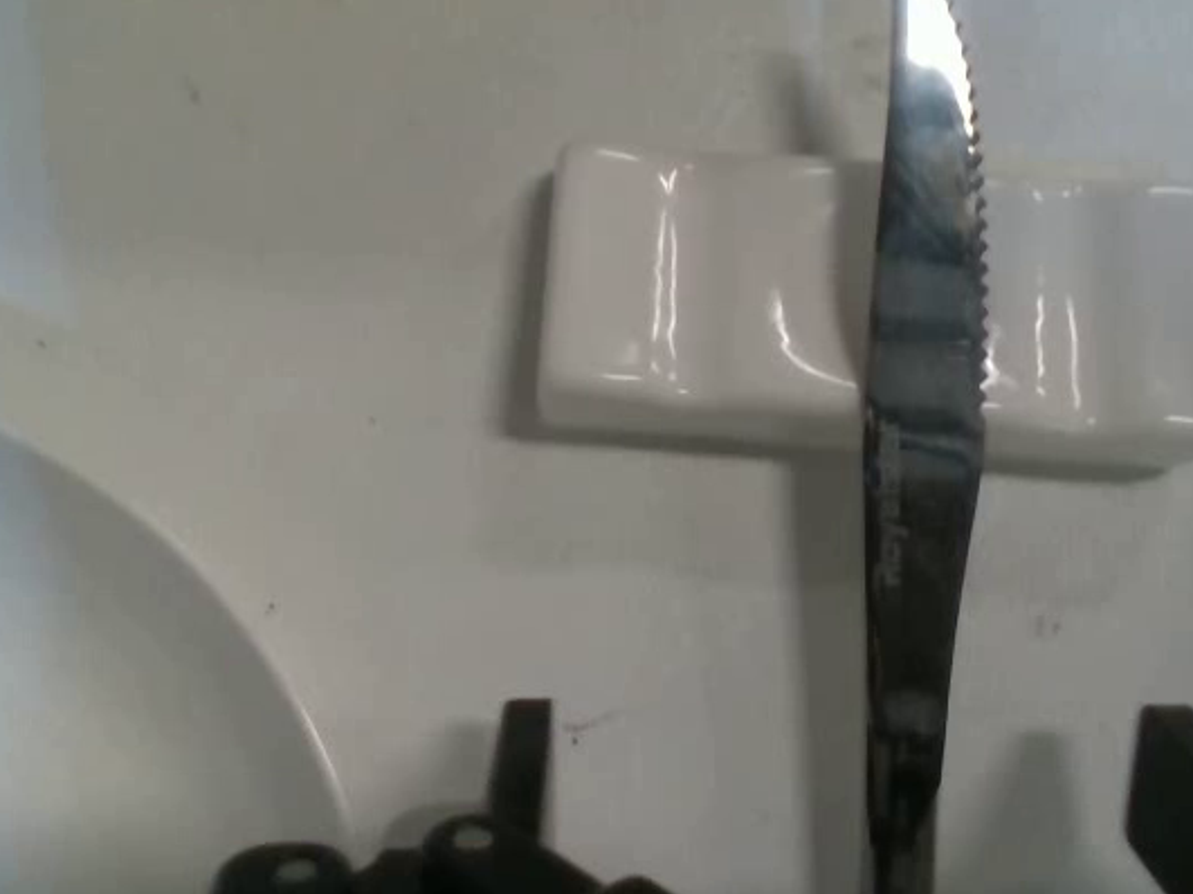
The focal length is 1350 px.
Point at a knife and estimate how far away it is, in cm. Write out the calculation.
Pixel: (931, 275)
Edges: (863, 467), (980, 469)
Apparent size = sqrt((980 - 863)^2 + (469 - 467)^2) = 117 px
True size ≈ 1.6 cm
Distance from the camera = focal length * true size / apparent size = 1350 * 1.6 / 117 = 18.5 cm
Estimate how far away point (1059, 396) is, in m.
0.203
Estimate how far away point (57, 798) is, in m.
0.200
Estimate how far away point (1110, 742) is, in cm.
21.3
